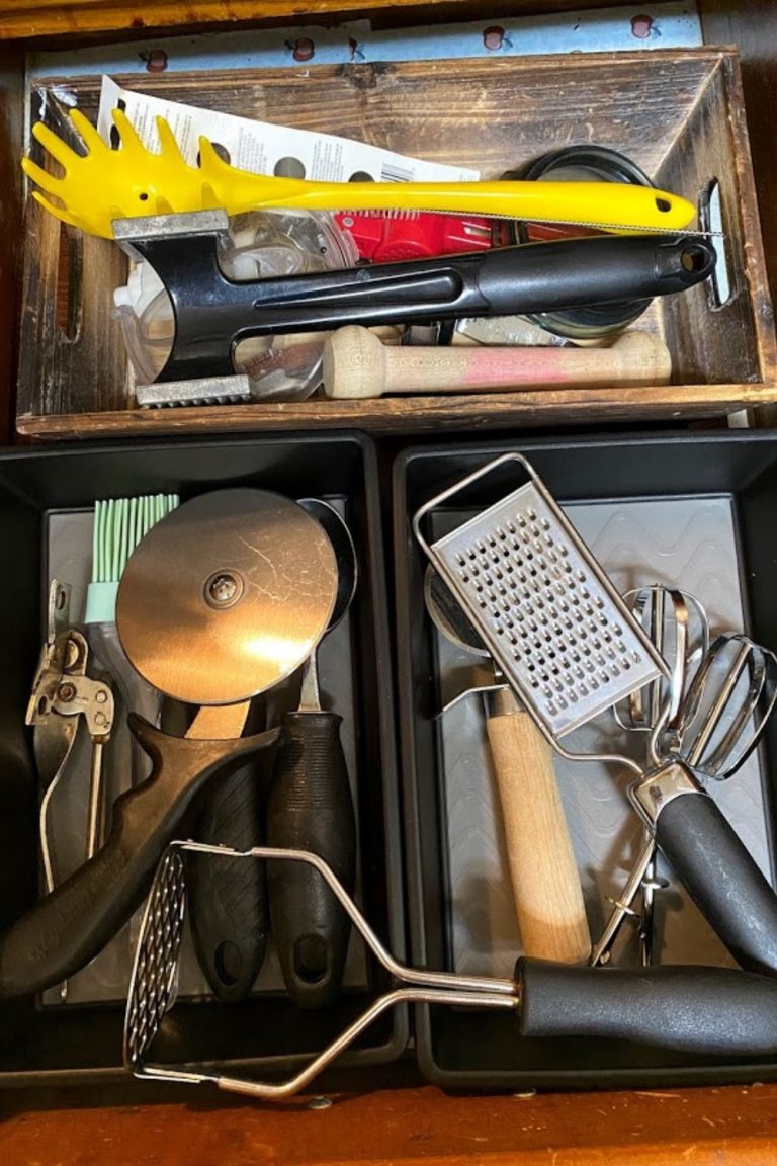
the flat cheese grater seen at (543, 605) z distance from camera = 0.68 metres
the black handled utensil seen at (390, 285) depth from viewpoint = 0.68 metres
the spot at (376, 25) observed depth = 0.80 metres
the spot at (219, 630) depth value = 0.68 metres
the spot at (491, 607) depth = 0.68 metres
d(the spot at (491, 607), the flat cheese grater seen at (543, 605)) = 0.02 metres
